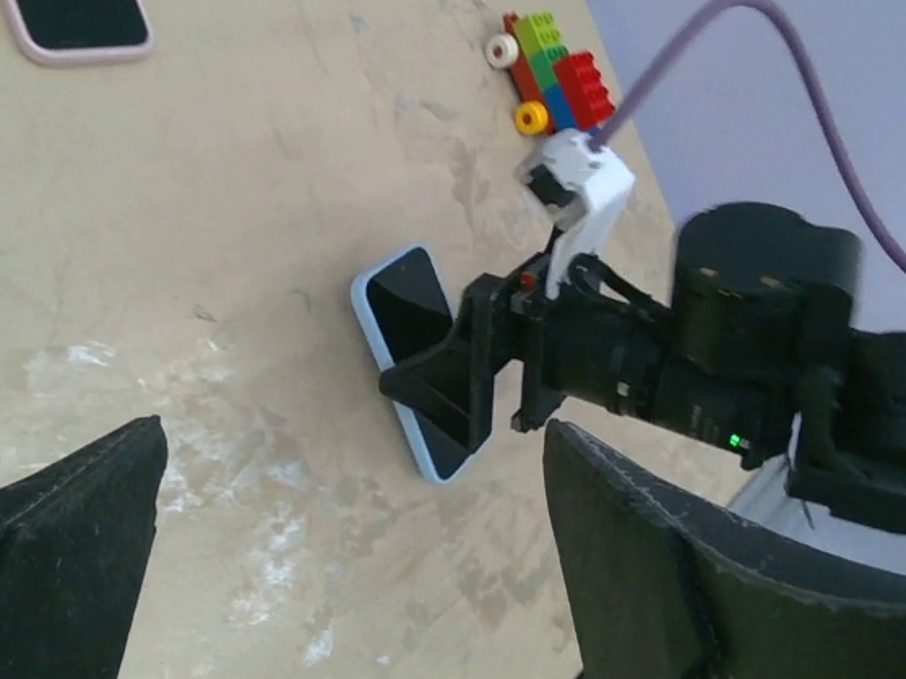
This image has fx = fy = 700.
The blue phone case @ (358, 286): nearer than 70 centimeters to the end effector's fingertips?
(a) No
(b) Yes
(b) Yes
